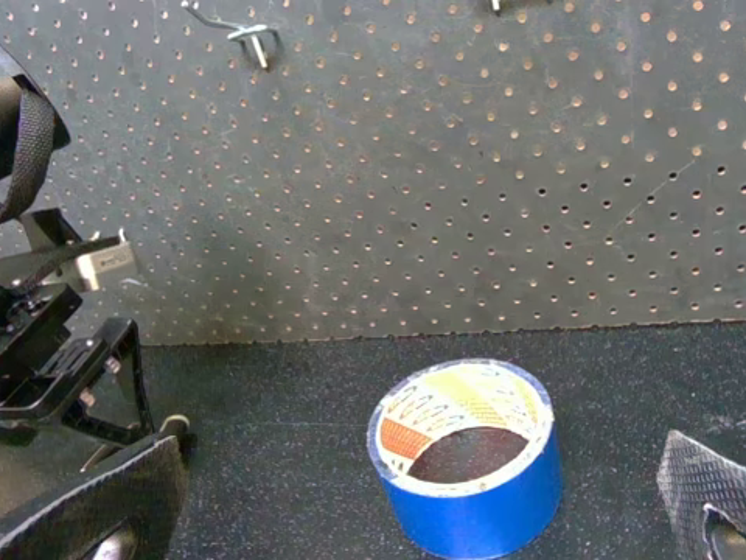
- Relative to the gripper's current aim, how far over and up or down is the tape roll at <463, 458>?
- 2.0 cm right, 15.0 cm down
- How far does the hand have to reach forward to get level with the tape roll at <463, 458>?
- approx. 13.5 cm
